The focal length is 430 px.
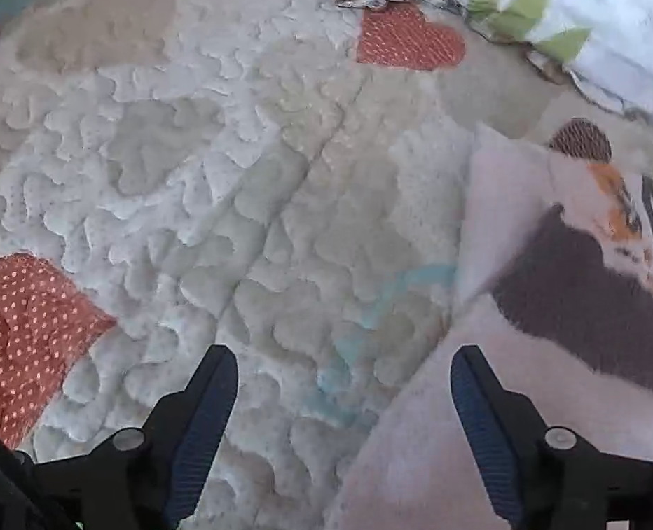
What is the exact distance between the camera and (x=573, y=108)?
0.28 meters

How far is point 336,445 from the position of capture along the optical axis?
16.0 cm

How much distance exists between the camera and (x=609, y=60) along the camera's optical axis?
0.905 feet

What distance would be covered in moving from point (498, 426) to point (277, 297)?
0.12 metres

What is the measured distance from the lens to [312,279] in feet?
0.63

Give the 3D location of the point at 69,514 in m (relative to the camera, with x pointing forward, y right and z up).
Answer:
(0.060, -0.049, -0.048)

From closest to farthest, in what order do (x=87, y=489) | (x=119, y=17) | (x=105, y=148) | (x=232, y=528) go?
(x=87, y=489)
(x=232, y=528)
(x=105, y=148)
(x=119, y=17)

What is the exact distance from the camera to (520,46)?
0.30m

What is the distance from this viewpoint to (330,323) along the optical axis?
0.608 ft

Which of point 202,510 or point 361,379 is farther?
point 361,379

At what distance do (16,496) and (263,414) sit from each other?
11.3 cm

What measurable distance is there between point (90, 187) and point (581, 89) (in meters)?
0.36

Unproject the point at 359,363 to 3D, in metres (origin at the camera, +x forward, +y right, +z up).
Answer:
(0.180, 0.014, -0.042)

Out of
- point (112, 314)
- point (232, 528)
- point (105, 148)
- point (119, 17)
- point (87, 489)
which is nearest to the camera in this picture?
point (87, 489)

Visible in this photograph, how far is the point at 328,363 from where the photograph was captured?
177 millimetres

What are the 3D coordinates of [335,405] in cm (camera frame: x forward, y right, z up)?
(16.9, 0.3, -5.7)

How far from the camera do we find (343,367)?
177mm

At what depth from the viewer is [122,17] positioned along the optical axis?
237 millimetres

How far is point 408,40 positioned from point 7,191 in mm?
278

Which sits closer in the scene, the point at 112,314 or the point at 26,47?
the point at 112,314

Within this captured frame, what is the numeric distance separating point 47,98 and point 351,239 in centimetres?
19.3

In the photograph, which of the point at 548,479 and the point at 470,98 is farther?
the point at 470,98

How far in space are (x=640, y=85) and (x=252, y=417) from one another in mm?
392
